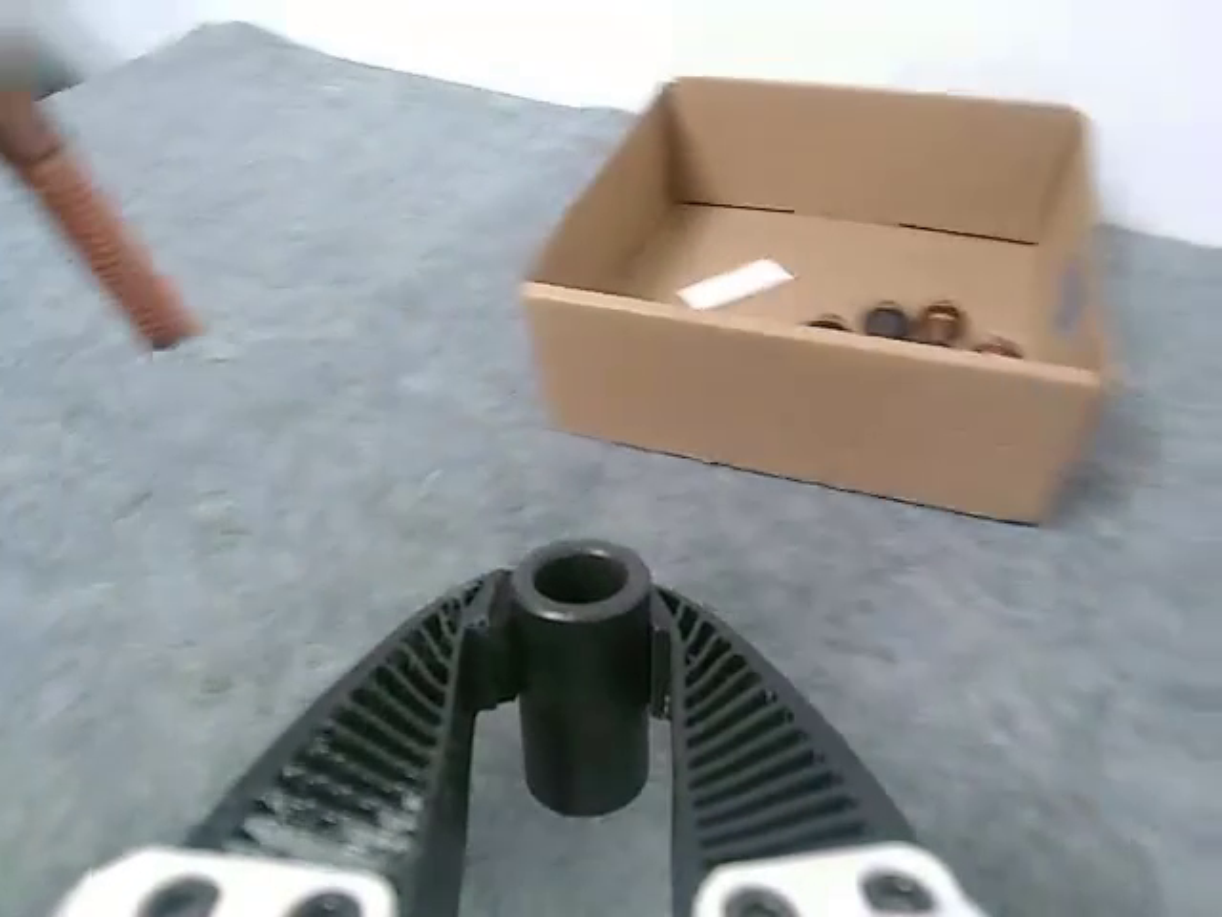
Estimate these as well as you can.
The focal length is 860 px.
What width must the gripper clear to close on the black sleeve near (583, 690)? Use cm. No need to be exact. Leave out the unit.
2
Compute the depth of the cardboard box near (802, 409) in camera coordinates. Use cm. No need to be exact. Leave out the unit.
30
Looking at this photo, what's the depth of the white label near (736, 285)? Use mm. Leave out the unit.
407
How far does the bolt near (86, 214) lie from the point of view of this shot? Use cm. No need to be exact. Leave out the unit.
12
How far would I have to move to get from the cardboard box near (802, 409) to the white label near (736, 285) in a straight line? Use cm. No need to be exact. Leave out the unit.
13
